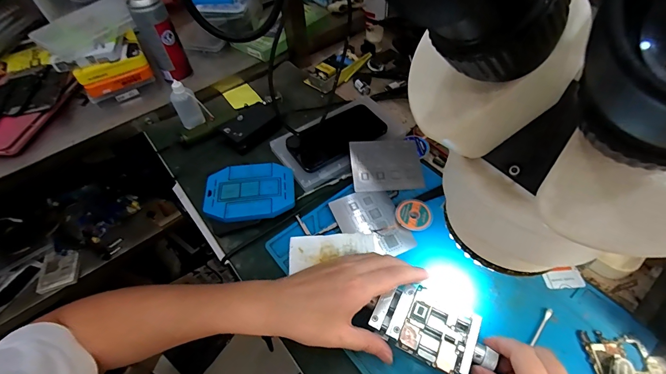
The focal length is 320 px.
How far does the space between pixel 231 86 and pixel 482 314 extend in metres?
0.53

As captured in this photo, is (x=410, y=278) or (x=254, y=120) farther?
(x=254, y=120)

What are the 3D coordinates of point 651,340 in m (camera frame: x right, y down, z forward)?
(0.315, 0.152, 0.319)

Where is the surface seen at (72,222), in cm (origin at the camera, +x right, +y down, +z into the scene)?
(-54.4, 7.3, 67.4)

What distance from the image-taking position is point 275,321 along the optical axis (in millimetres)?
291

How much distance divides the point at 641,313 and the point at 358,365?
29.5 cm

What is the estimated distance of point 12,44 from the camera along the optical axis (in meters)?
0.60

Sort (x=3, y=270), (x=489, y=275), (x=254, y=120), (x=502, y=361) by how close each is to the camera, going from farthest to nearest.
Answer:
(x=3, y=270)
(x=254, y=120)
(x=489, y=275)
(x=502, y=361)

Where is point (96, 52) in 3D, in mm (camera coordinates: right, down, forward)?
(-354, -202, 483)

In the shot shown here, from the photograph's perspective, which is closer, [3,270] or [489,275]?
[489,275]

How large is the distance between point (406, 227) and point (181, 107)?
0.38m

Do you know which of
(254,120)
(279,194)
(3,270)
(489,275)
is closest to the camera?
(489,275)

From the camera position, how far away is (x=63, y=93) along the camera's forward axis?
0.53 metres

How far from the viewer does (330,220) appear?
420mm

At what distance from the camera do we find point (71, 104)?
53.4 centimetres

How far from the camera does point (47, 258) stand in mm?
648

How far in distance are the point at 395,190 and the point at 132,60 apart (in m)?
0.46

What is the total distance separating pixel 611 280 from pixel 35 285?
0.92 meters

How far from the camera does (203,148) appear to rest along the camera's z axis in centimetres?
50.6

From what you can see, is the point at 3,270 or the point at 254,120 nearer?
the point at 254,120

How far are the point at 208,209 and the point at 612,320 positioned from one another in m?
0.47

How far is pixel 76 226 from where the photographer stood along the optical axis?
67.8 centimetres

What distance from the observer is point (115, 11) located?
1.998ft
